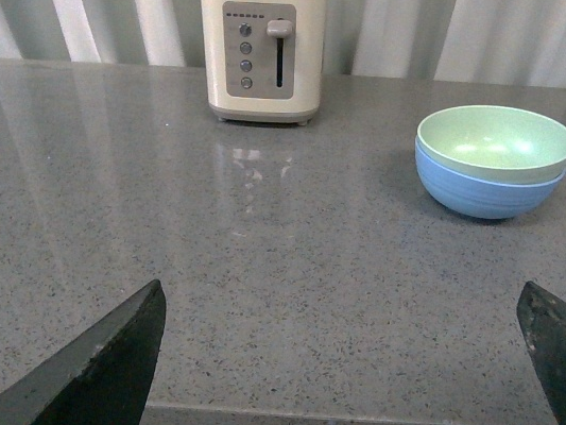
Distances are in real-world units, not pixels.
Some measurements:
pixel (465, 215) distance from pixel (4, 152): 50 centimetres
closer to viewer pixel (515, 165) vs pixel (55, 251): Pixel (55, 251)
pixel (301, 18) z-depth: 47 centimetres
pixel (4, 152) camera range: 49 centimetres
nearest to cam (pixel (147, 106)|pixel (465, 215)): Pixel (465, 215)
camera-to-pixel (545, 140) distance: 39 centimetres
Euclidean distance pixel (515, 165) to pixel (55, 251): 43 centimetres
